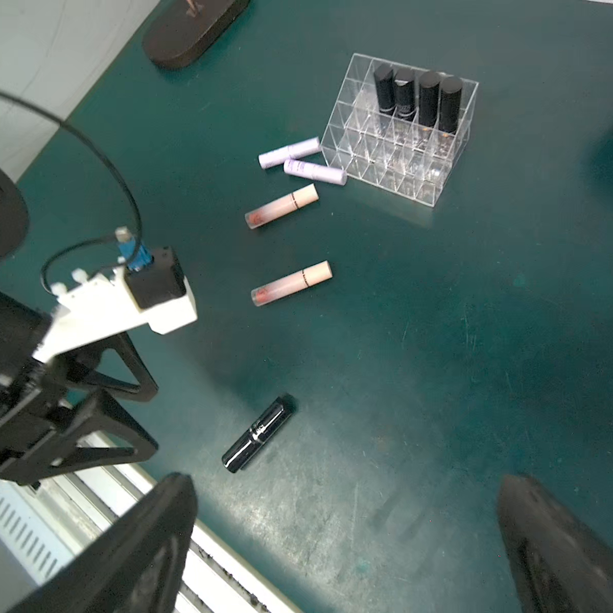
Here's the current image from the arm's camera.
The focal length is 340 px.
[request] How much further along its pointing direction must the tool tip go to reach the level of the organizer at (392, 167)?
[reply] Approximately 36.8 cm
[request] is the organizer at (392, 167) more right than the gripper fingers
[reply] Yes
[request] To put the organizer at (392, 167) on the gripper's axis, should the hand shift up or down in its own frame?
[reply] Up
